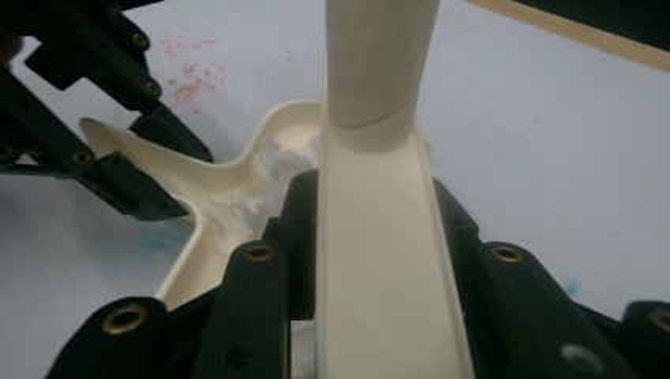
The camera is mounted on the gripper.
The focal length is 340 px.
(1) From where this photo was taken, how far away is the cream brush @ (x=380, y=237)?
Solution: 8 centimetres
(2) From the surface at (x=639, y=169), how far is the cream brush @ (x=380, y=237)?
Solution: 25 centimetres
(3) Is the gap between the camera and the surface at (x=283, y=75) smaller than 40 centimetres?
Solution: yes
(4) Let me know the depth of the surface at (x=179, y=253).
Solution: 18 centimetres
